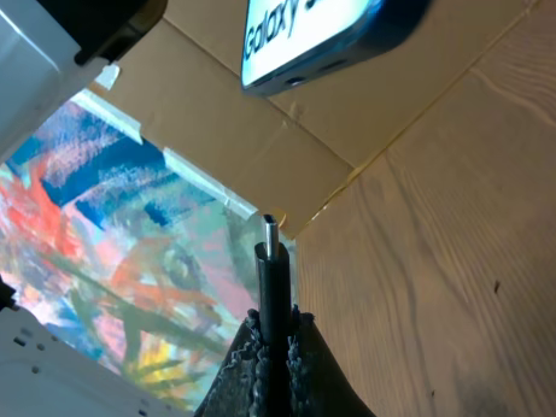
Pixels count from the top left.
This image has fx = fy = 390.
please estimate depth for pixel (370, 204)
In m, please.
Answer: Roughly 0.683m.
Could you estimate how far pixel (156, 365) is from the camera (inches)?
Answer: Roughly 46.1in.
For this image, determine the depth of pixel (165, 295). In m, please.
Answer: Roughly 1.022m.
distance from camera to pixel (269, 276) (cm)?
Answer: Roughly 8.1cm.
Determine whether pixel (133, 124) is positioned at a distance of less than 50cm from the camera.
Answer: No.
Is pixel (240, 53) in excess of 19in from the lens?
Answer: Yes.
